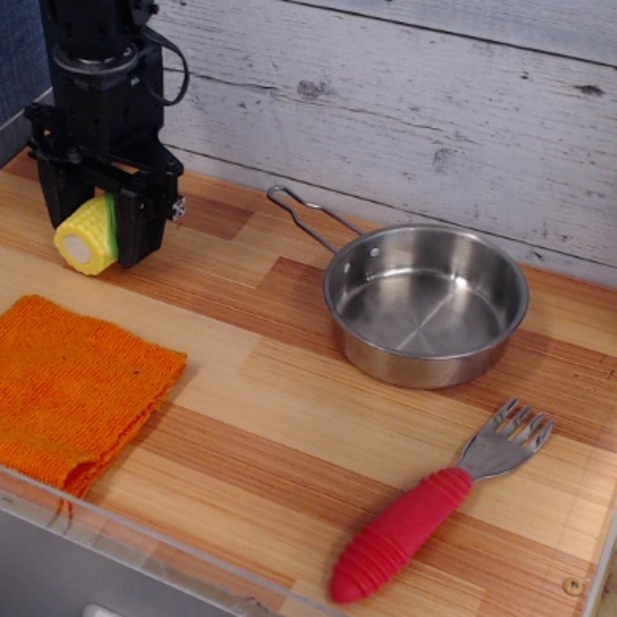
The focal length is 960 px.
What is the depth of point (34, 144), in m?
0.52
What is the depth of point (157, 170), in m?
0.47
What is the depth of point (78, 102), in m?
0.47
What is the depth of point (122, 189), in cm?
48.4
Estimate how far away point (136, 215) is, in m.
0.48
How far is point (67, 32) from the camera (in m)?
0.44
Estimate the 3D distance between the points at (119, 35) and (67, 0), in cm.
2.8
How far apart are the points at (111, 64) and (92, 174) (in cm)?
6.9
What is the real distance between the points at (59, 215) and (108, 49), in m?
0.11
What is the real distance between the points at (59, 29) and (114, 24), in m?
0.03
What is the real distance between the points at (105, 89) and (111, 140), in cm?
2.8
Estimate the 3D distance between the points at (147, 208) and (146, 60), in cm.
7.1
